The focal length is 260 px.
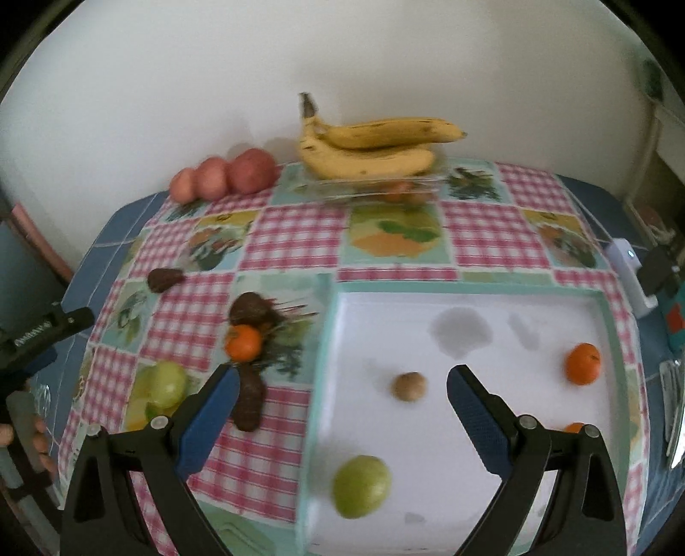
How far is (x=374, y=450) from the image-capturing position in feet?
0.577

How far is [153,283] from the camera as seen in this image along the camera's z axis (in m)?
0.283

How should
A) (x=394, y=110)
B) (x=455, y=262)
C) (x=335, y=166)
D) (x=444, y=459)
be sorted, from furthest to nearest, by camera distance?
(x=394, y=110), (x=335, y=166), (x=455, y=262), (x=444, y=459)

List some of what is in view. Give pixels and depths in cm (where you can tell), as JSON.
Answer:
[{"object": "green fruit", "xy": [167, 383], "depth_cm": 19.7}, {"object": "orange", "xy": [582, 364]}, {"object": "white tray", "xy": [471, 317], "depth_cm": 22.1}, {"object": "small brown fruit", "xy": [409, 386], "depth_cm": 18.1}, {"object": "clear dish", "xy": [385, 188]}]

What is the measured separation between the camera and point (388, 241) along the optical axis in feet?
0.929

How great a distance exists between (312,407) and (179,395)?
13.8 cm

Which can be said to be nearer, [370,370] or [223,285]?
[370,370]

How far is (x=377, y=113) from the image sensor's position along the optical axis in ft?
1.133

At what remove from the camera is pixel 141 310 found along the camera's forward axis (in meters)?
0.295

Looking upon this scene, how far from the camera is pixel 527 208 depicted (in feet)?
0.972

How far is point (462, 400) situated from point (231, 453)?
20.2 centimetres

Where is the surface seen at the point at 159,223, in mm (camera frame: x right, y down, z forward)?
(-349, -136, 404)

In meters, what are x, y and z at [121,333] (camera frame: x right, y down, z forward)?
(-0.319, 0.057, 0.278)

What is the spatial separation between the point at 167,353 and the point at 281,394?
0.514ft

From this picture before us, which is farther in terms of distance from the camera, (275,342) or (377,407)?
(275,342)

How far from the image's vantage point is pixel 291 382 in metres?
0.219

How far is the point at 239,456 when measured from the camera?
185 mm
